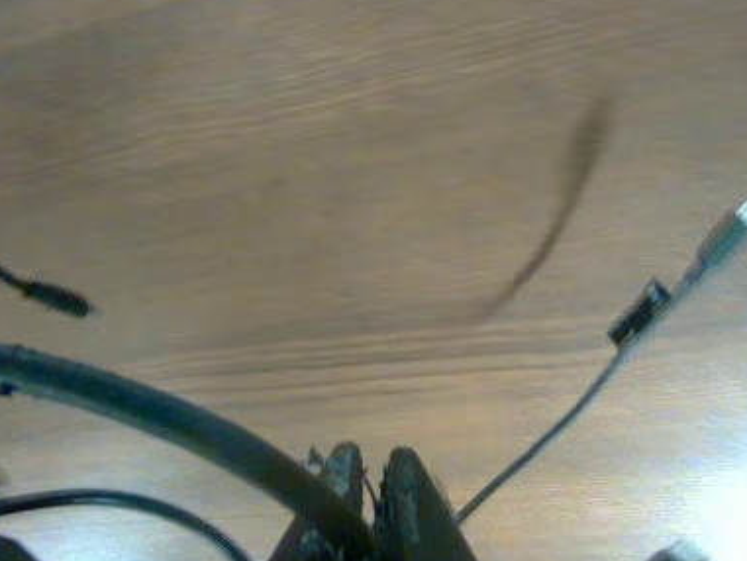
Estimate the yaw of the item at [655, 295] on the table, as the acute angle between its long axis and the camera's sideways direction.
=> About 51°.
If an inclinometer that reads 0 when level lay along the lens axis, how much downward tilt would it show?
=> About 76°.
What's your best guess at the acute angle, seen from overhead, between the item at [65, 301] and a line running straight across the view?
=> About 19°.
